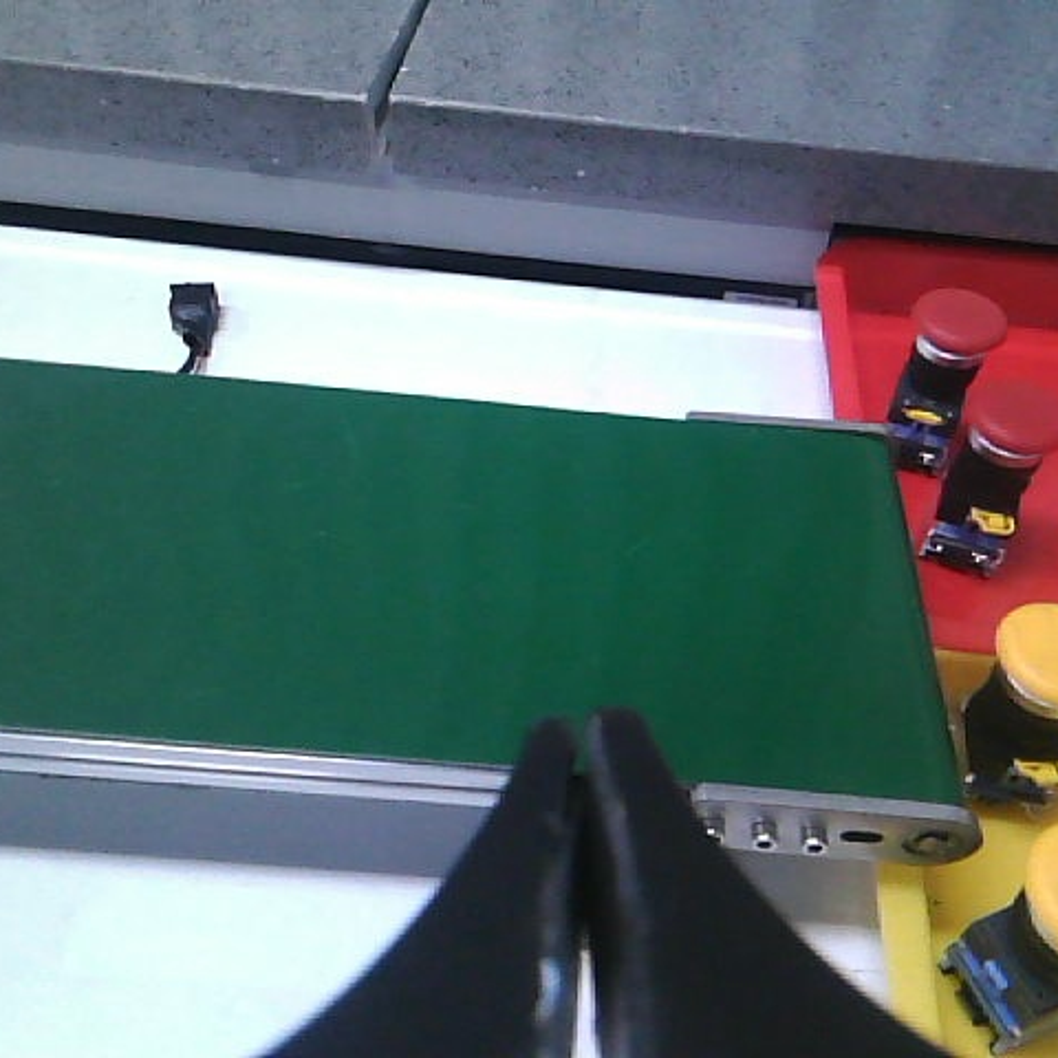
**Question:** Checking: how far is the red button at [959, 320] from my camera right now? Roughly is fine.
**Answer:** 44 cm

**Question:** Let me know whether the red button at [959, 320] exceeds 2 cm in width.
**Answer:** yes

